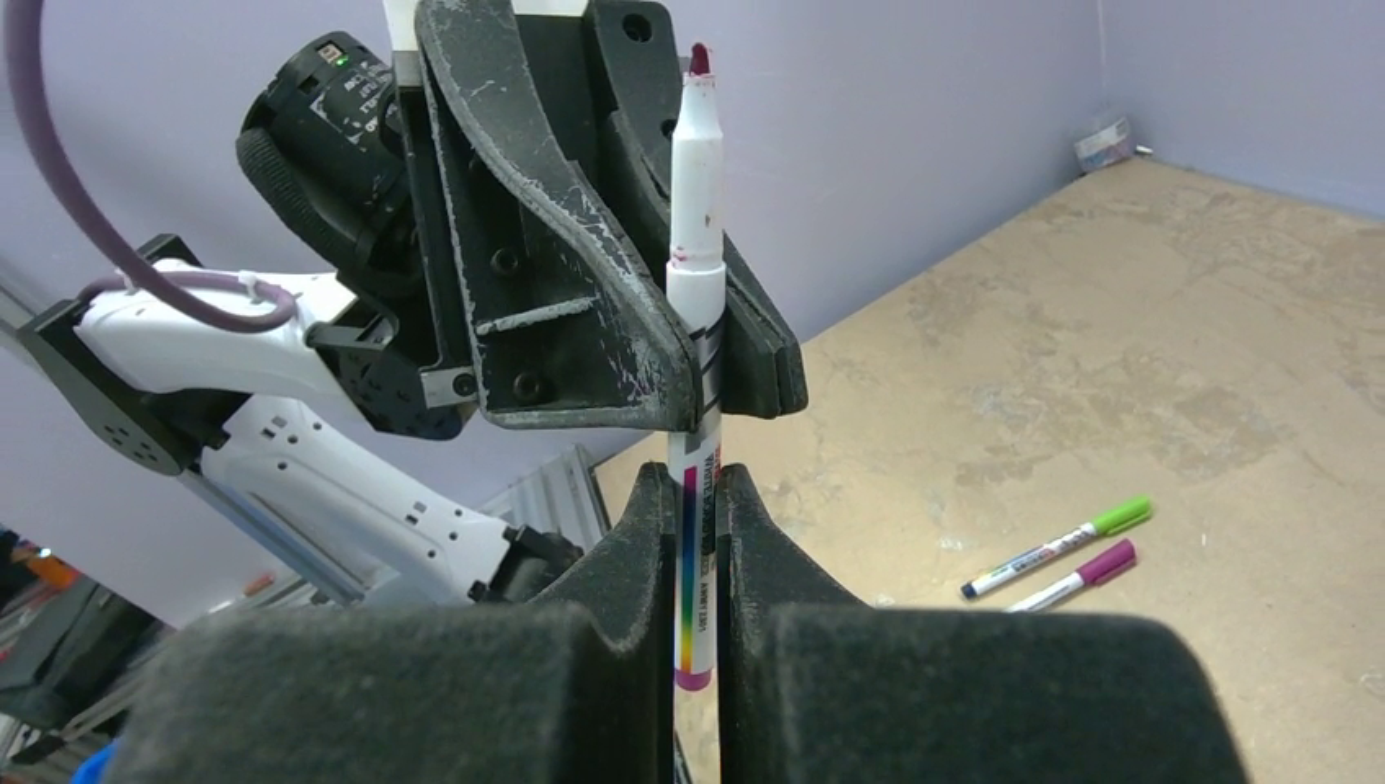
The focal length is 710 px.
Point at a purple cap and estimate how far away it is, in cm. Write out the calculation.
Pixel: (1113, 562)
Edge pixels: (1082, 581), (1133, 549)
Apparent span = √((1133 − 1082)² + (581 − 549)²) = 60 px
Physical span ≈ 4.0 cm
Depth = focal length × physical span ÷ apparent span = 710 × 4.0 ÷ 60 = 47.3 cm
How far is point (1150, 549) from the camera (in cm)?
46.5
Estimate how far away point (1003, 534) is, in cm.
51.9
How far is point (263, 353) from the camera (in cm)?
33.4
